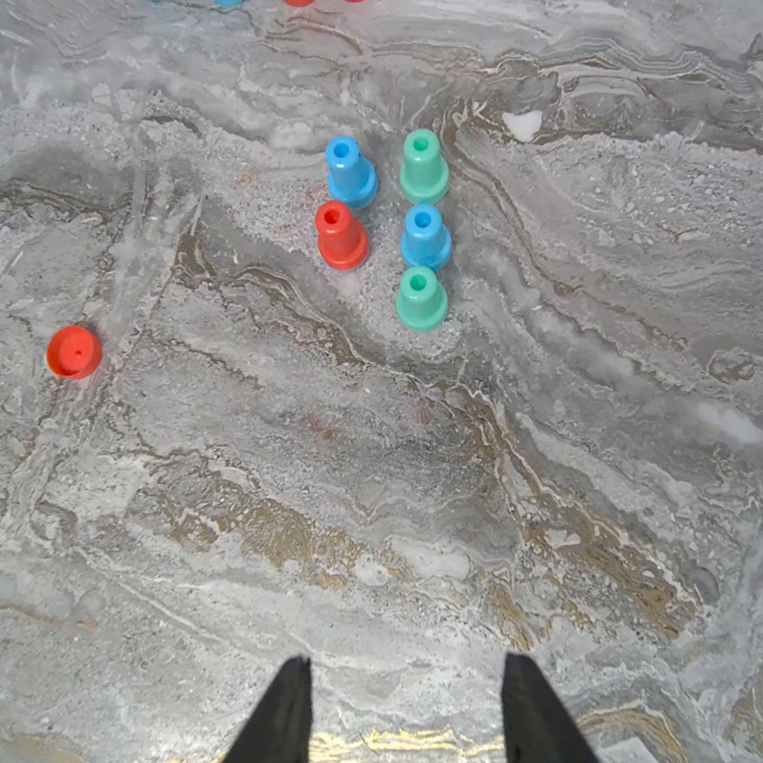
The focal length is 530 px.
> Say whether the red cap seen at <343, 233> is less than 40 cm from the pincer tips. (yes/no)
yes
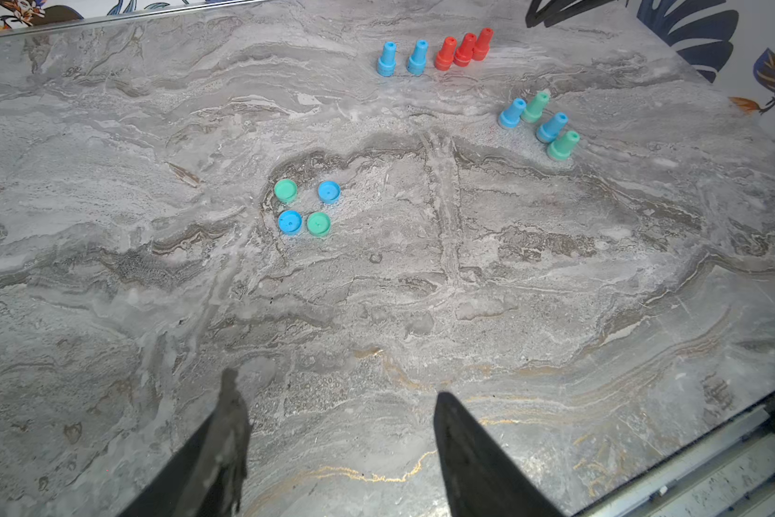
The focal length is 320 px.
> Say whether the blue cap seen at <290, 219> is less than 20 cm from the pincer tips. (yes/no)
no
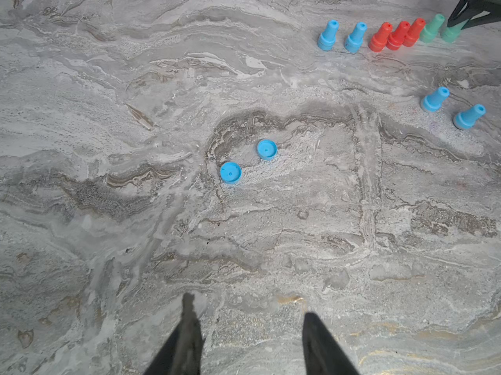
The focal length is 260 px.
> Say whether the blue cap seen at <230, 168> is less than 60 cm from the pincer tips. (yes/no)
yes
